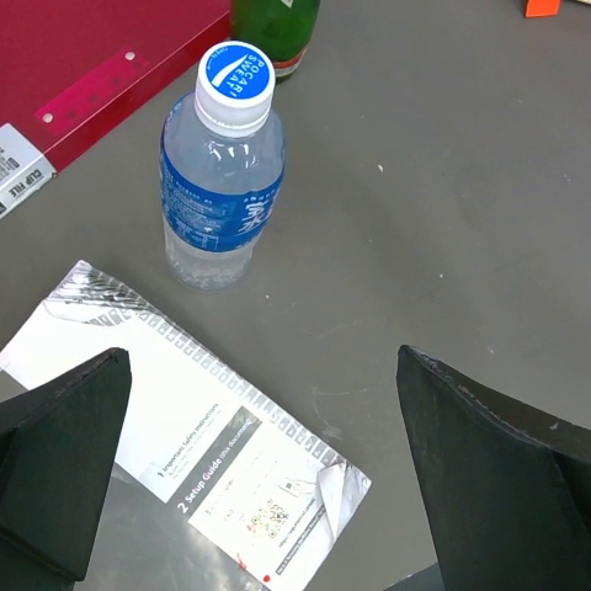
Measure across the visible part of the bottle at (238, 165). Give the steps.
True span ≈ 5.7 cm
Endpoints: (160, 165), (283, 165)
Span in pixels = 283 − 160 = 123 px
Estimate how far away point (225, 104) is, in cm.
17.7
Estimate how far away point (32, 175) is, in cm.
36.3
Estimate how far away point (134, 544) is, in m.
0.310
